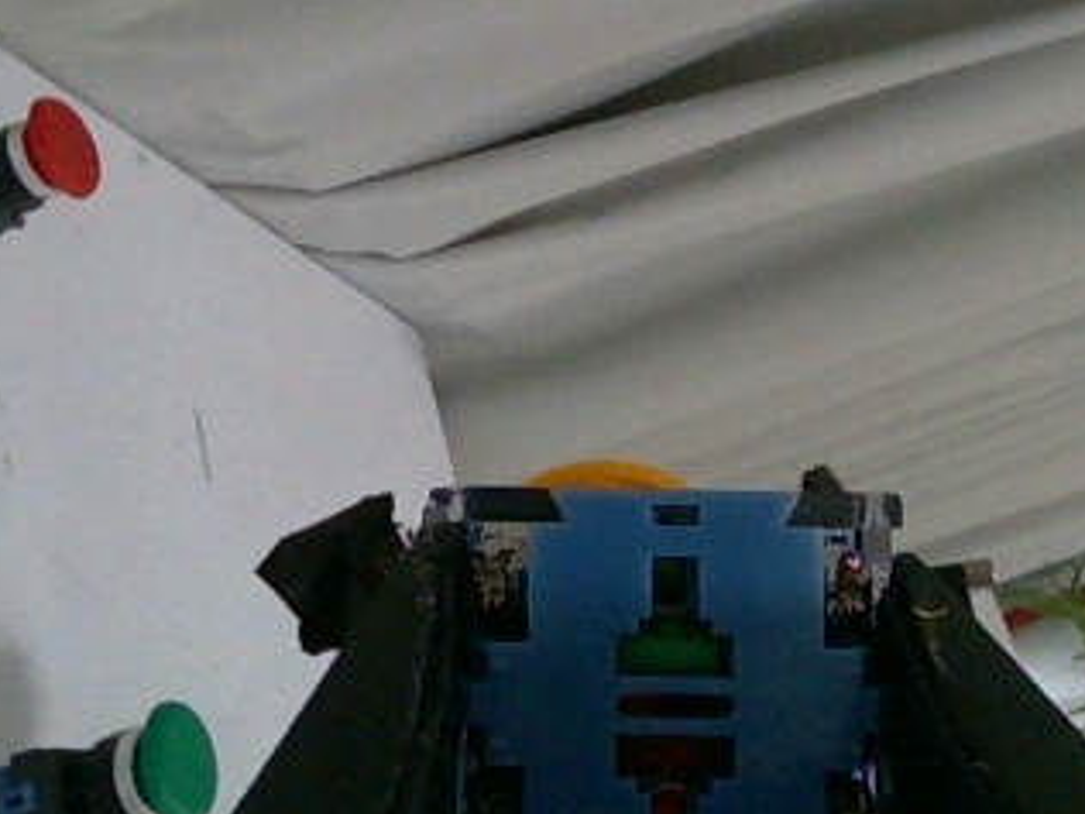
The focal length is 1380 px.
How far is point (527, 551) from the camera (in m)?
0.095
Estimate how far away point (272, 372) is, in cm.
76.3
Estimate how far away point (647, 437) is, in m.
1.021
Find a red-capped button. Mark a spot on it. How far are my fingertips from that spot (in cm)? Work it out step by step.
Where the fingertips would meet: pixel (641, 552), depth ≈ 10.2 cm
Red-capped button: pixel (60, 142), depth ≈ 47.0 cm
Forward = object depth - fingertip depth = 47.0 - 10.2 = 36.8 cm
Right of the fingertips ≈ -16.7 cm
Down from the fingertips ≈ -6.3 cm
Straight-line distance = √(forward² + right² + down²) = √(36.8² + (-16.7)² + (-6.3)²) = 40.9 cm
